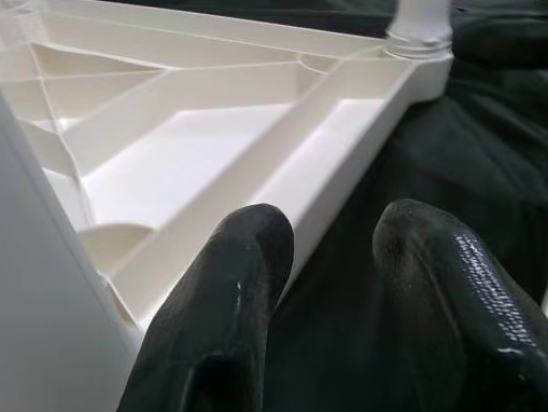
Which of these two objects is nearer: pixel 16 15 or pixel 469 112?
pixel 469 112

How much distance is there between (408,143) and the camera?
27.8 cm

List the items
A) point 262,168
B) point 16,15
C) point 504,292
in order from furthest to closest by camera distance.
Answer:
point 16,15, point 262,168, point 504,292

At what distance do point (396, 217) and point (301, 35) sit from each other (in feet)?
0.912

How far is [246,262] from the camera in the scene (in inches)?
2.79

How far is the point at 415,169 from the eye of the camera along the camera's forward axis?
0.843 feet

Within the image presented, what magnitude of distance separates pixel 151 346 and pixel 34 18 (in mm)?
512

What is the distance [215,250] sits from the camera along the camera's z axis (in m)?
0.075

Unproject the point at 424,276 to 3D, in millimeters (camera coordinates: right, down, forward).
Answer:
(24, 11, 70)

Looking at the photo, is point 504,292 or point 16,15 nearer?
point 504,292

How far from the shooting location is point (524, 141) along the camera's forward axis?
0.283 metres

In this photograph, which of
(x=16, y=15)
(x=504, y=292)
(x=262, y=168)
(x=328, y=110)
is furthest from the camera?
(x=16, y=15)

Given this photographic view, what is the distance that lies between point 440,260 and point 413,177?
19.4 cm

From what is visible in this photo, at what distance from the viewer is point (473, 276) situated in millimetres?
63

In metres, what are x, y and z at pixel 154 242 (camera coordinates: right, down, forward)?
(-0.039, 0.012, 0.145)

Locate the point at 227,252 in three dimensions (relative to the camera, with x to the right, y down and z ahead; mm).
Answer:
(-8, 8, 73)

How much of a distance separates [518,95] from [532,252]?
16.4 centimetres

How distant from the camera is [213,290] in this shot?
65 mm

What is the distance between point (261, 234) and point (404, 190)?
18.0 cm

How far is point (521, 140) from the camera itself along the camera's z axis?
0.283m

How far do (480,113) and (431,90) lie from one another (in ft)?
0.130

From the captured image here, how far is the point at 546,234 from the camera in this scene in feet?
0.753

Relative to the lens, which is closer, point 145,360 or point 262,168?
point 145,360
